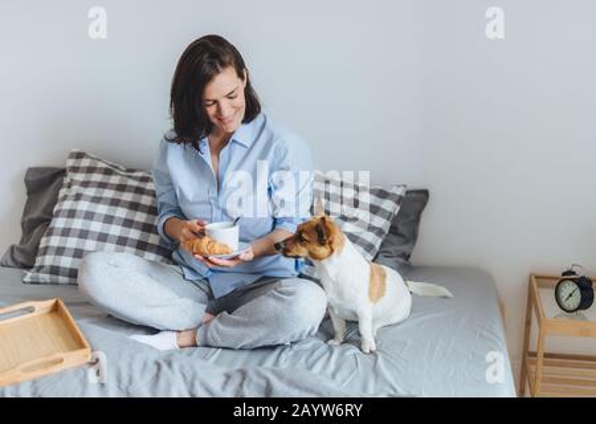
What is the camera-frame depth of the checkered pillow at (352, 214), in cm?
200.4
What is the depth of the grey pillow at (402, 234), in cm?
204.1
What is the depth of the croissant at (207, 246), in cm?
155.8
